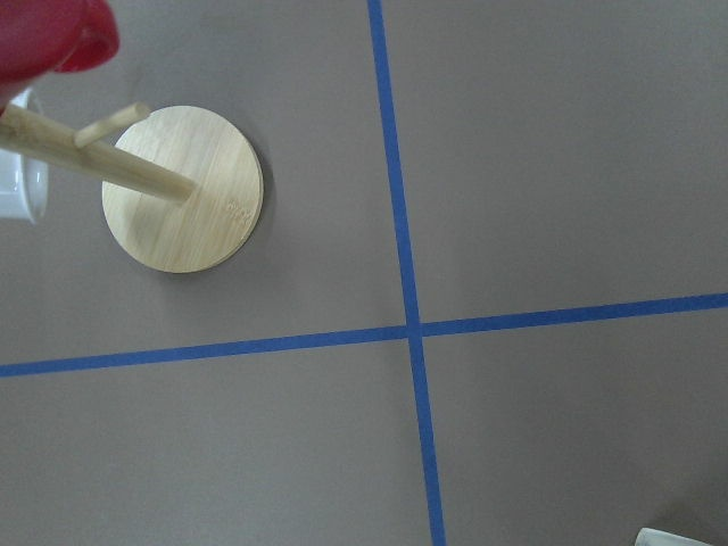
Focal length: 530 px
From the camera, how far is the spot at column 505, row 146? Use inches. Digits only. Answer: 14.6
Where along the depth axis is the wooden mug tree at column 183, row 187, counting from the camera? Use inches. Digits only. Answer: 14.6
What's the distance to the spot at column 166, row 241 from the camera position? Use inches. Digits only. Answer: 15.5
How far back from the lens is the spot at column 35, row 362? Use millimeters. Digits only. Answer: 418
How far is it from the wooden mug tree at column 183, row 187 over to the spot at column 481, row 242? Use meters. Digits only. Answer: 0.213
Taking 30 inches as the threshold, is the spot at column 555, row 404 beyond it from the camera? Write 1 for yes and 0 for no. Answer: 0
